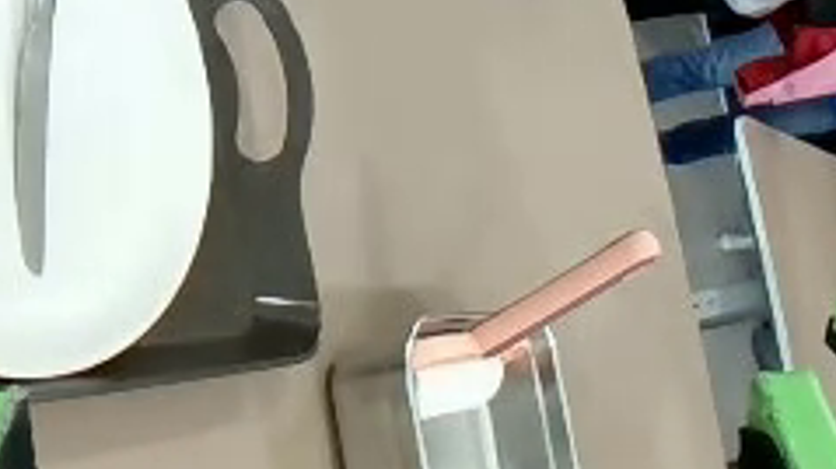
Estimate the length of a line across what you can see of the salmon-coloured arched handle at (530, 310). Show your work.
True size ≈ 13.7 cm
Edges: (416, 369), (659, 245)
Size in pixels = √((659 − 416)² + (369 − 245)²) = 273 px
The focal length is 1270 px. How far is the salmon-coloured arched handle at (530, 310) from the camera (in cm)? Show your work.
Distance from the camera = focal length × true size ÷ size in pixels = 1270 × 13.7 ÷ 273 = 63.7 cm
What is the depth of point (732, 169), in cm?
203.2
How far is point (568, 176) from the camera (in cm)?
99.7
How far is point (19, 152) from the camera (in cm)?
48.1
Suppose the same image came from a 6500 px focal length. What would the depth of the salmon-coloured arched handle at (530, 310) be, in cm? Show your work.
Distance from the camera = focal length × true size ÷ size in pixels = 6500 × 13.7 ÷ 273 = 326.2 cm
